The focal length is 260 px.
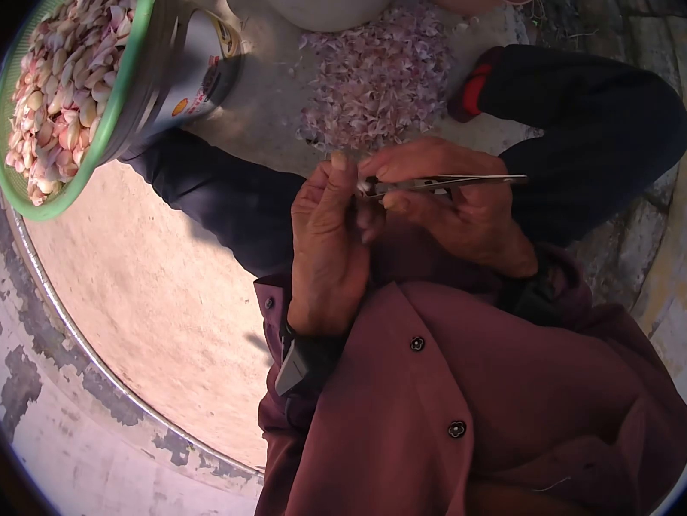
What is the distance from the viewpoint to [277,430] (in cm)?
25.8

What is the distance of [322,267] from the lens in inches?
7.59

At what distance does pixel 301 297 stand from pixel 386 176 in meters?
0.113

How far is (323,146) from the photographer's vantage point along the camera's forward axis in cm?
54.9

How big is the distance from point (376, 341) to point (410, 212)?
11.2 cm

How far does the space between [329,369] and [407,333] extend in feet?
0.269

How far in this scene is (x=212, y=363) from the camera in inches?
40.27

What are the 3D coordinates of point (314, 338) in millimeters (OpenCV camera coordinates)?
(-26, 71, 224)

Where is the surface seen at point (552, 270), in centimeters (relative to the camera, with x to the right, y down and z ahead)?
(21.1, 1.5, 20.6)

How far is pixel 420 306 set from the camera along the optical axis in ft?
0.688

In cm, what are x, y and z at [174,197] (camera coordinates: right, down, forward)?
(-28.8, -9.7, 37.2)

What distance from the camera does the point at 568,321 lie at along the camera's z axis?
18.9 centimetres

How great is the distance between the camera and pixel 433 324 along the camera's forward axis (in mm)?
198

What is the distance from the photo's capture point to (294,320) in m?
0.221

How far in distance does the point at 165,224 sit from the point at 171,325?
18.93 inches

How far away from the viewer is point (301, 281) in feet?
0.666

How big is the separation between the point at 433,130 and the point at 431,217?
47.6cm
